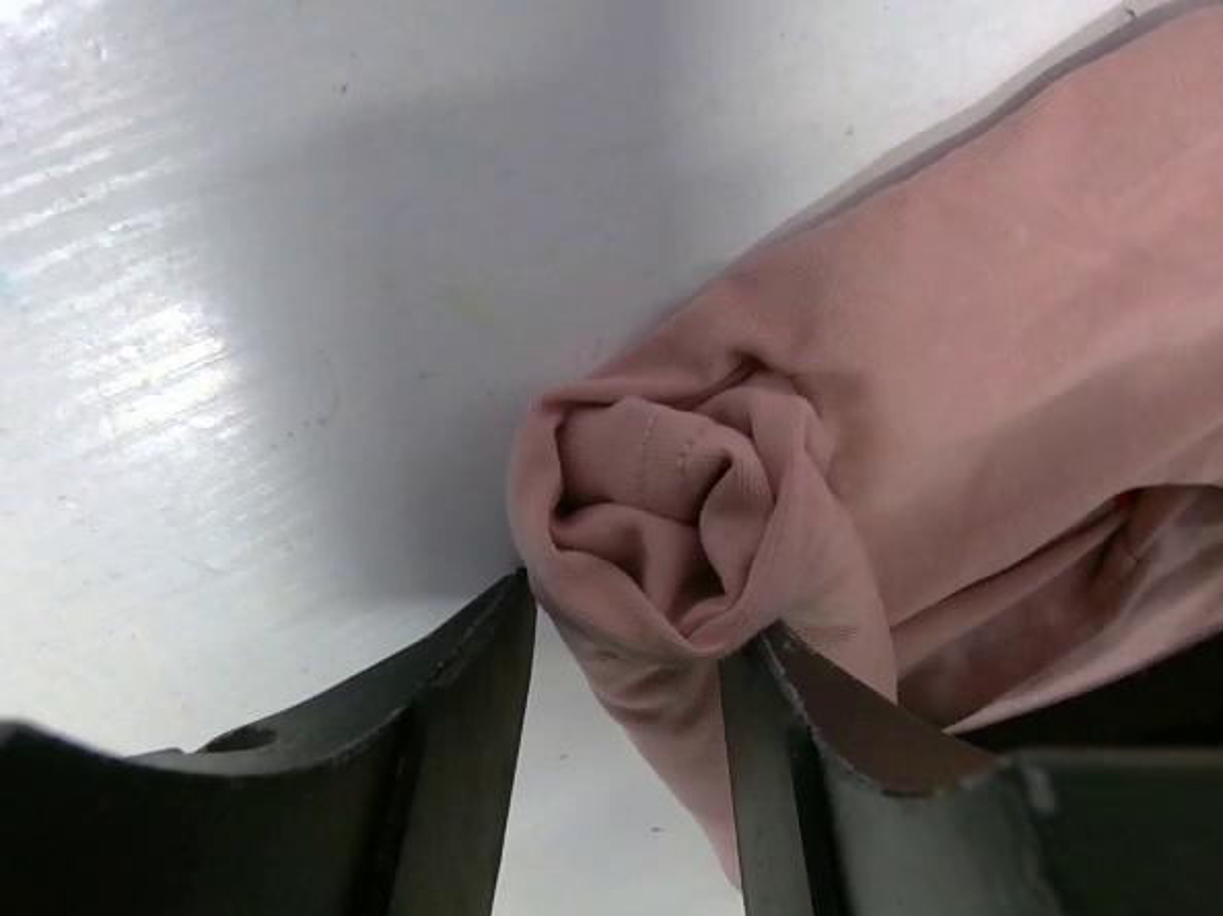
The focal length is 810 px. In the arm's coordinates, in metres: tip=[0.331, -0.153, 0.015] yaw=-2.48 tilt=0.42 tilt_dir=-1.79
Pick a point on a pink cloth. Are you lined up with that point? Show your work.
Pink cloth: pixel (880, 443)
Where the gripper would land: (623, 594)
Gap right in the picture ≈ 0.049 m
Gap up in the picture ≈ 0.024 m
Picture right, in the arm's axes = (cos(yaw), sin(yaw)) = (cos(-2.48), sin(-2.48)) = (-0.789, -0.614)
Picture up, in the arm's axes = (-sin(yaw), cos(yaw)) = (0.614, -0.789)
Move = gap right × picture right + gap up × picture up = 0.049 × (-0.789, -0.614) + 0.024 × (0.614, -0.789) = (-0.024, -0.049) m
Goal = tip + move = (0.331, -0.153) + (-0.024, -0.049) = (0.307, -0.202) m
Distance to move = √((-0.024)² + (-0.049)²) = 0.055 m
Lined up (within 0.02 m)? 0.055 ≥ 0.02, so no
